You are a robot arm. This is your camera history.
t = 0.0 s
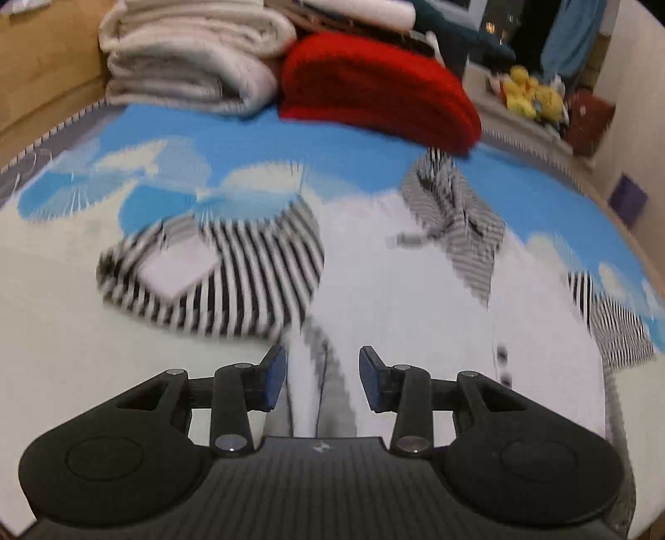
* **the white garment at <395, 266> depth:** 42.0 cm
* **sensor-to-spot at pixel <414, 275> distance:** 41.7 cm
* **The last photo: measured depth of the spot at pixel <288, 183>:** 52.3 cm
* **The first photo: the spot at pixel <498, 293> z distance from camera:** 43.2 cm
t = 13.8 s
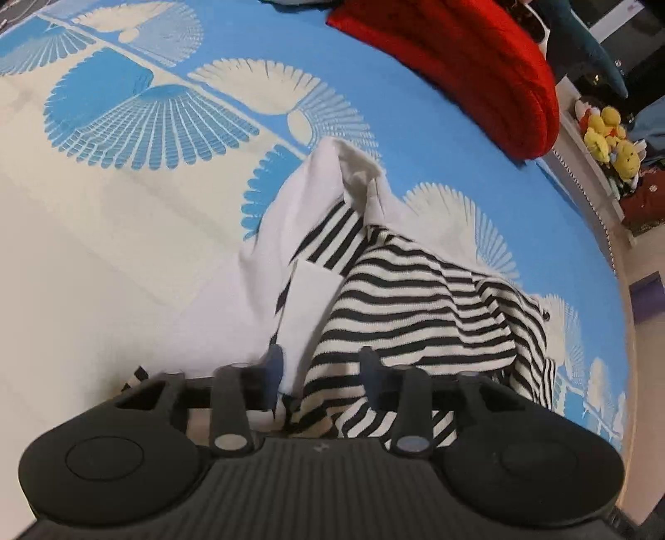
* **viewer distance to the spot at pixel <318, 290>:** 25.1 cm
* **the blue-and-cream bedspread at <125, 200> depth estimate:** 21.2 cm
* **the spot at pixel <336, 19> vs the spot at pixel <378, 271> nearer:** the spot at pixel <378, 271>
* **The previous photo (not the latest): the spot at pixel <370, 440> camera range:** 6.2 cm
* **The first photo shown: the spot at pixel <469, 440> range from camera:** 5.7 cm
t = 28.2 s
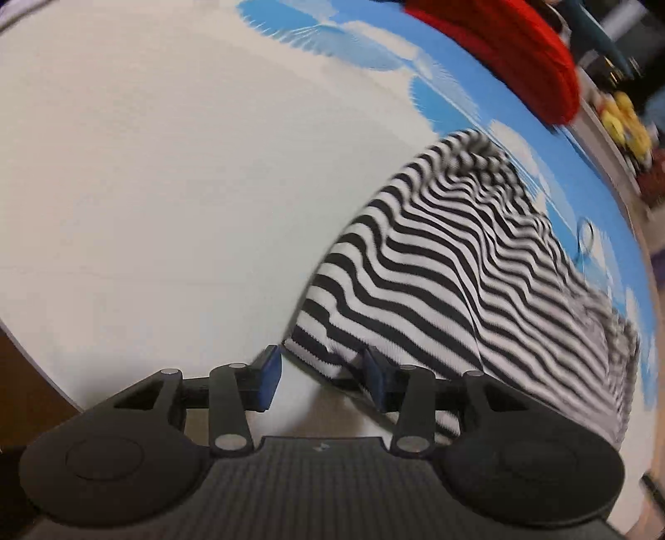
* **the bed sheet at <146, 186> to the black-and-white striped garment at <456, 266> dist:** 21.7 cm
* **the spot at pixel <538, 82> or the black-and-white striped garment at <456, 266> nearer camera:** the black-and-white striped garment at <456, 266>
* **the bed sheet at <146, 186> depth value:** 17.6 cm
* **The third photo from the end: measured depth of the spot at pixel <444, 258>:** 45.4 cm
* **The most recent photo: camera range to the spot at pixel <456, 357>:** 16.9 cm
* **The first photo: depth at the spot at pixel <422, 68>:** 62.3 cm
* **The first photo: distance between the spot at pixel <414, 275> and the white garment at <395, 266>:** 3.0 cm
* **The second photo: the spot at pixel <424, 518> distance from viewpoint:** 3.9 cm
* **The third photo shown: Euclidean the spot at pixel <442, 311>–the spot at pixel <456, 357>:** 2.9 cm
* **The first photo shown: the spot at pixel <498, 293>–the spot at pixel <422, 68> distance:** 58.9 cm
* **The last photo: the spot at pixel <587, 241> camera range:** 46.2 cm
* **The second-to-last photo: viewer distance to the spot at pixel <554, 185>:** 71.3 cm
